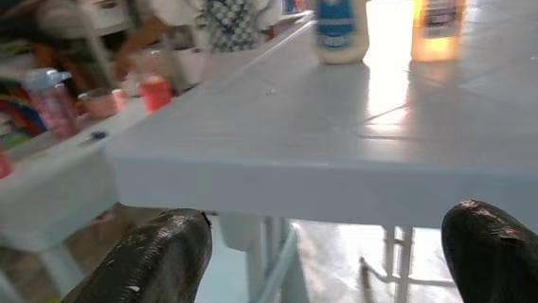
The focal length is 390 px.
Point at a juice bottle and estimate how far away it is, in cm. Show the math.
Pixel: (439, 0)
Opposite edges: (414, 21), (460, 21)
Size in the image = 460 - 414 = 46 px
Actual size ≈ 4.1 cm
Depth = focal length * actual size / size in the image = 390 * 4.1 / 46 = 34.8 cm
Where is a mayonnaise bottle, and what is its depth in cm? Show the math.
Pixel: (342, 25)
Opposite edges: (316, 23), (366, 22)
Size in the image = sqrt((366 - 316)^2 + (23 - 22)^2) = 50 px
Actual size ≈ 4.8 cm
Depth = focal length * actual size / size in the image = 390 * 4.8 / 50 = 37.4 cm
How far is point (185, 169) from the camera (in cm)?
25.4
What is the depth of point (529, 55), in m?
0.363
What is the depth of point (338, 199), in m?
0.220
